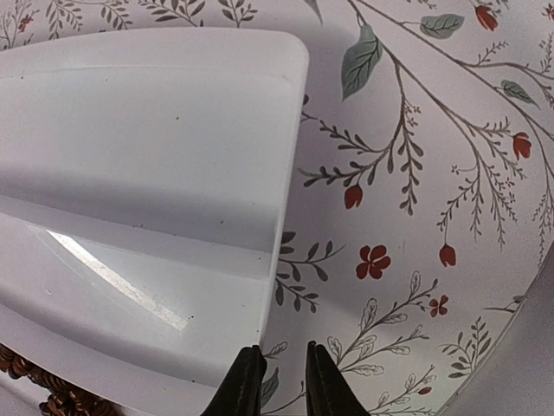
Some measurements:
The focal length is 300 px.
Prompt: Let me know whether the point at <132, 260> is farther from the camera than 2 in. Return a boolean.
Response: true

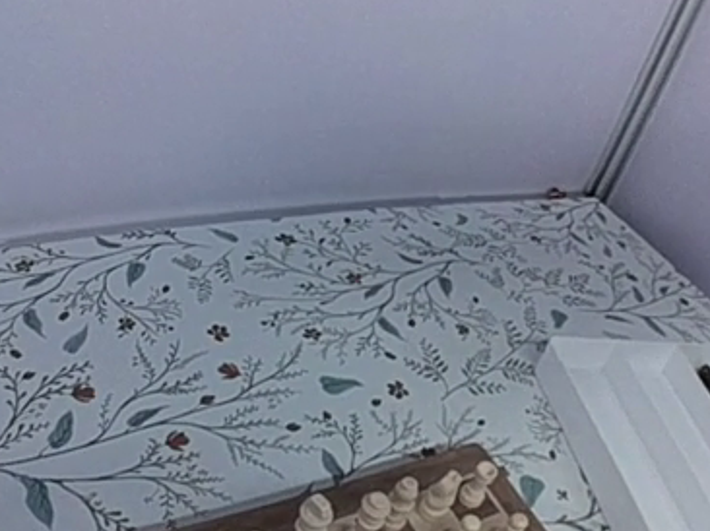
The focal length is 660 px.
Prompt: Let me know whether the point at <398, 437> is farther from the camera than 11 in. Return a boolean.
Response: true

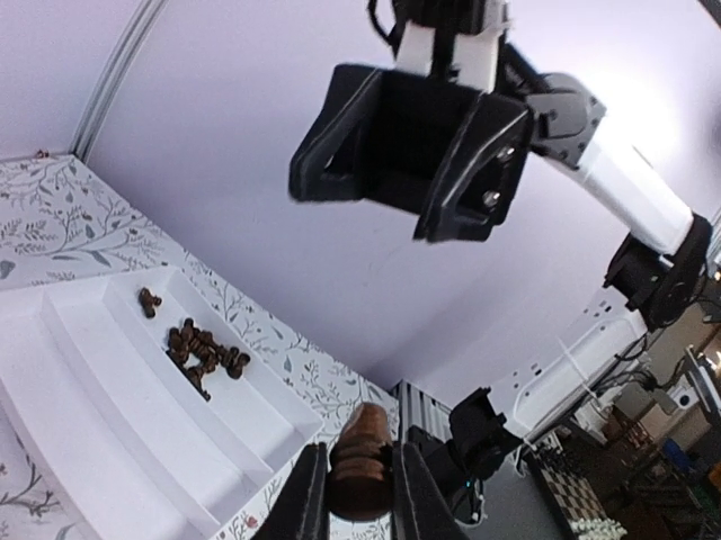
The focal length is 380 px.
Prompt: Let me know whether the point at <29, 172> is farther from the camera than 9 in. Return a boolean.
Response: true

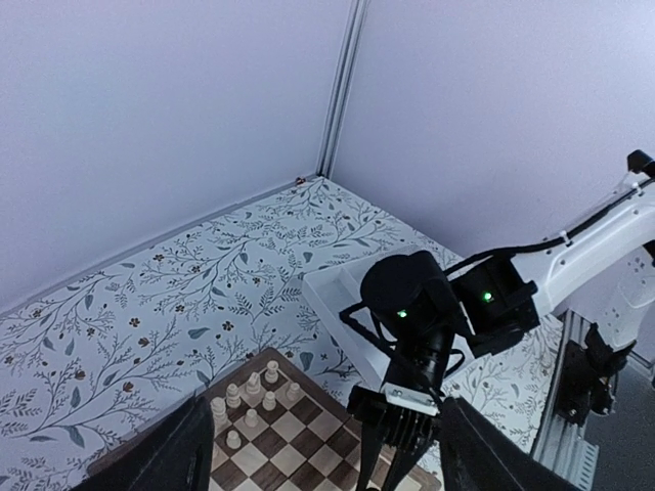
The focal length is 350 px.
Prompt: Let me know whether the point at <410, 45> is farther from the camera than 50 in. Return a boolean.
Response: false

